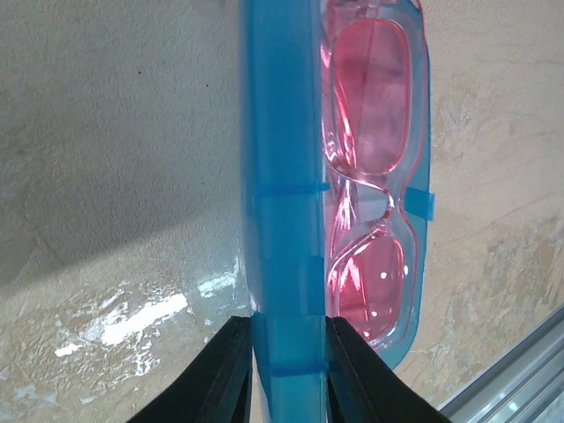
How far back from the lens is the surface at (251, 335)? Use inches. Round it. 4
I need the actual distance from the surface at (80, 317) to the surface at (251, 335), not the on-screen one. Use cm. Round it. 7
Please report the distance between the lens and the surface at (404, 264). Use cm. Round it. 19
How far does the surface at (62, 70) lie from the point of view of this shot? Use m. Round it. 0.10
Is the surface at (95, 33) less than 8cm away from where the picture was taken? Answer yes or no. no
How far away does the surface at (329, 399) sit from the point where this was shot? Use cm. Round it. 9
